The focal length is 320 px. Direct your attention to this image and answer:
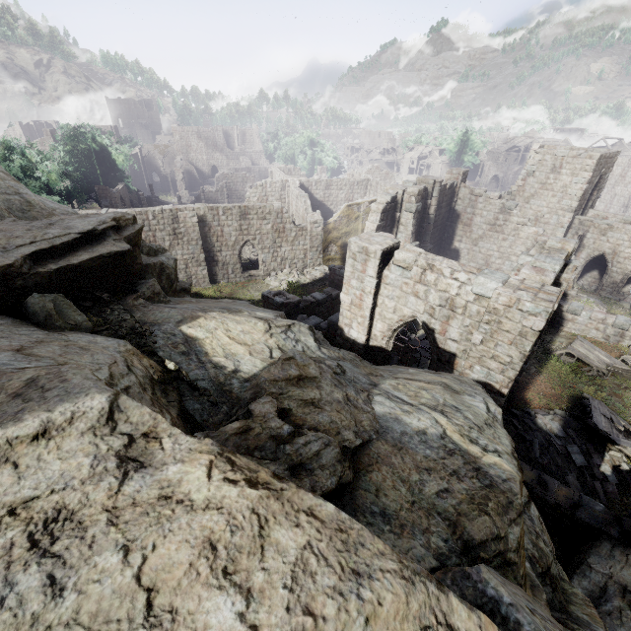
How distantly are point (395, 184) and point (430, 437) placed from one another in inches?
740

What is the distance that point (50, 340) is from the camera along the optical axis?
4691 millimetres

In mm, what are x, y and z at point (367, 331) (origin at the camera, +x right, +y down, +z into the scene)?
(1900, 597, 11578)

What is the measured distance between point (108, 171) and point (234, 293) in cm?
3098

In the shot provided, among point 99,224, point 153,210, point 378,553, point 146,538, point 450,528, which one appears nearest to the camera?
point 146,538

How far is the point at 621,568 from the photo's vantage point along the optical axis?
26.5 feet

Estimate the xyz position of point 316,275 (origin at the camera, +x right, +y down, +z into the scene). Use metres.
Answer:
(0.13, -3.60, 28.45)

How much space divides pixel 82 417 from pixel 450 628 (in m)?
2.46

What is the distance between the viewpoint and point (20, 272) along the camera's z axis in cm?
590

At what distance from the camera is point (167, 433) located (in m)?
2.28

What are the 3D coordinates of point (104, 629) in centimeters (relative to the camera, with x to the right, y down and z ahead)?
(-90, 134, 135)

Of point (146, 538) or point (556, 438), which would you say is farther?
point (556, 438)

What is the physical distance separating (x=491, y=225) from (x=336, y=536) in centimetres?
2824

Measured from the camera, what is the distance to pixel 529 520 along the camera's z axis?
588 centimetres

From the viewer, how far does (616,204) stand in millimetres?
46219

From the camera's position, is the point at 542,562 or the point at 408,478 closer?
the point at 408,478

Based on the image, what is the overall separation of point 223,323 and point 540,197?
98.2 ft

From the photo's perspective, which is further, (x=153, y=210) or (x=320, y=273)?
(x=320, y=273)

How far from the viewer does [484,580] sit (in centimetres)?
251

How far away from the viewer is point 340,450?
399 centimetres

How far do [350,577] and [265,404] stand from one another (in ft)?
8.32

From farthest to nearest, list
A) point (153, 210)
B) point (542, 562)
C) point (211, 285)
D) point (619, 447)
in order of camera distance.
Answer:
point (211, 285) → point (153, 210) → point (619, 447) → point (542, 562)

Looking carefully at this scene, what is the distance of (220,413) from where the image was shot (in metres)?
4.87
